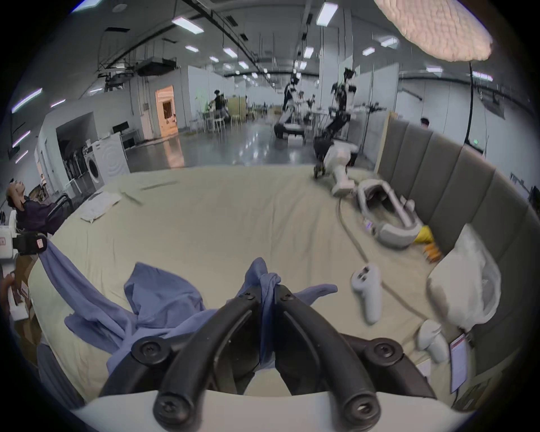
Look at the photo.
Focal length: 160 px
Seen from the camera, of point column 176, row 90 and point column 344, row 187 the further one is point column 176, row 90.
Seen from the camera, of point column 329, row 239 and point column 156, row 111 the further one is point column 156, row 111.
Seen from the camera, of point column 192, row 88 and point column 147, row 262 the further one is point column 192, row 88.
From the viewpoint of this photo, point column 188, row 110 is 16.5 ft away.
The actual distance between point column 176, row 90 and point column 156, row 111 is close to 4.1 ft.
